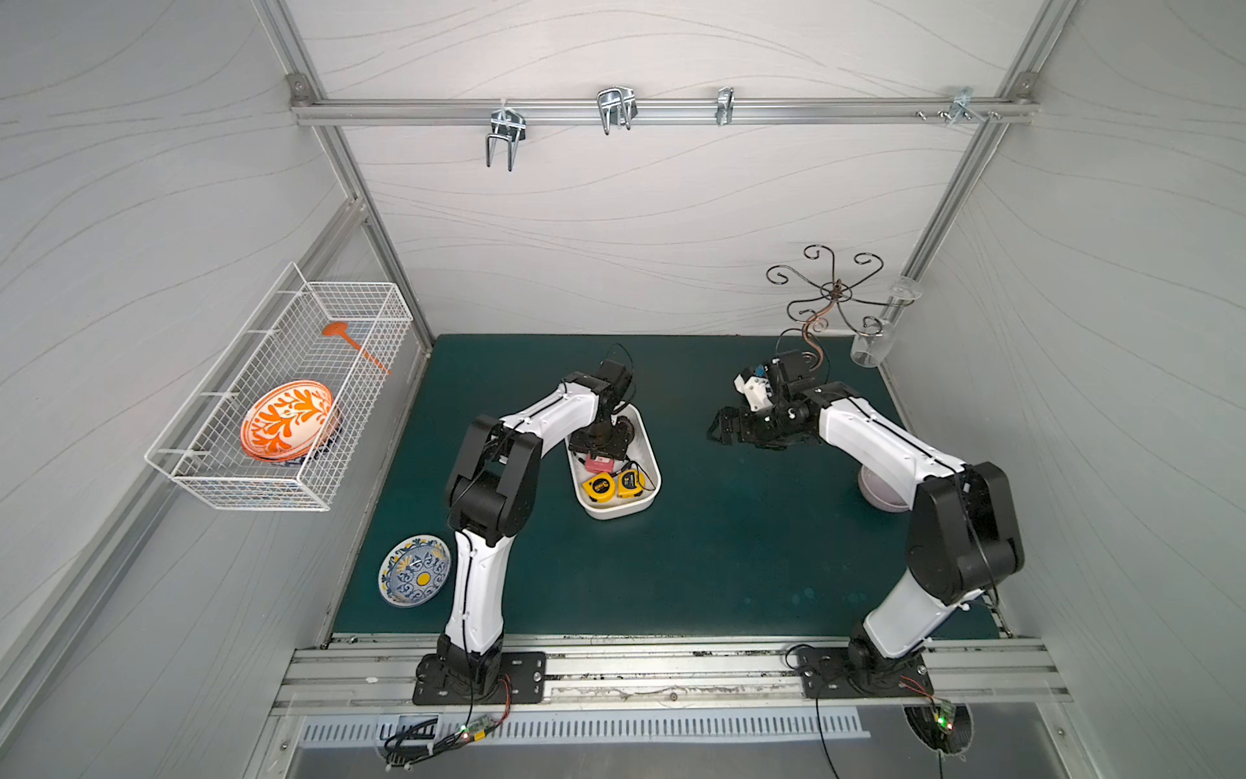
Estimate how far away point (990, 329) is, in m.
0.89
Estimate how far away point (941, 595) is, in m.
0.49
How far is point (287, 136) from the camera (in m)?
0.78
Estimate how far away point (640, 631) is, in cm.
79.5
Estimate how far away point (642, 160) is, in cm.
91.0
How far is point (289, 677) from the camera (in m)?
0.75
